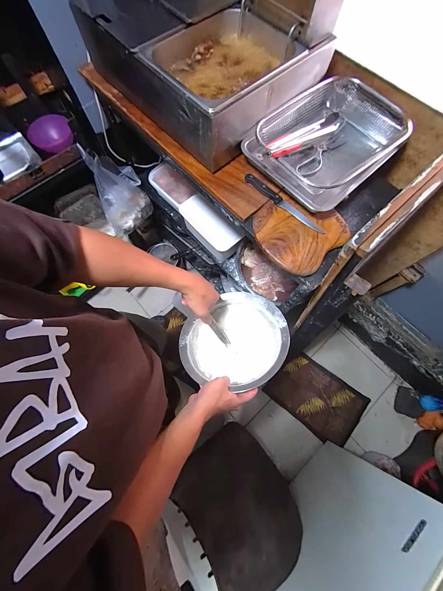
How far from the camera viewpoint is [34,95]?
3.086ft

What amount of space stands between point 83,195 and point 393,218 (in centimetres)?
142.2

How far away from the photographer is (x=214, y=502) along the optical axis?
803mm

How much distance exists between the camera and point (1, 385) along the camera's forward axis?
19.7 cm

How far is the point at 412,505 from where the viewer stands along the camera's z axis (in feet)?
2.123

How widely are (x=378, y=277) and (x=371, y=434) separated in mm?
843

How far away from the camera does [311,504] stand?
3.109 ft

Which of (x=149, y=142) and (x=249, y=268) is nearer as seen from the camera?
(x=149, y=142)

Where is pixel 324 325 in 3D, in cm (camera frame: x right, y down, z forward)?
(32.3, 9.4, 75.1)

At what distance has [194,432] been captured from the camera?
1.379ft

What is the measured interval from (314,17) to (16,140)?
0.874 metres

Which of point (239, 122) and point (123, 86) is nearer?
point (239, 122)

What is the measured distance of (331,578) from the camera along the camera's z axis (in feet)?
2.225

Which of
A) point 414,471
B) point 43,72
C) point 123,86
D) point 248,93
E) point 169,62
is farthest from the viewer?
point 414,471

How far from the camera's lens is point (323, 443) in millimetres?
1221

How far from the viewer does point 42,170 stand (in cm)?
77.4

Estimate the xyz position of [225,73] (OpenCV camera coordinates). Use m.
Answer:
(0.009, -0.583, 0.627)

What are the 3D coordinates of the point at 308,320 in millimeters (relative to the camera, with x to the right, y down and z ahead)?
(299, 85, 819)

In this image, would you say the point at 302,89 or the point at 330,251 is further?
the point at 302,89

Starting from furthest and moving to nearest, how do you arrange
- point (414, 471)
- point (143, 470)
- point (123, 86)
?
point (414, 471) > point (123, 86) > point (143, 470)

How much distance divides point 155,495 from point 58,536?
176mm

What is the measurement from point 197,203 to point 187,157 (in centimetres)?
28.1

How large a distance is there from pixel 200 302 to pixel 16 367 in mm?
341
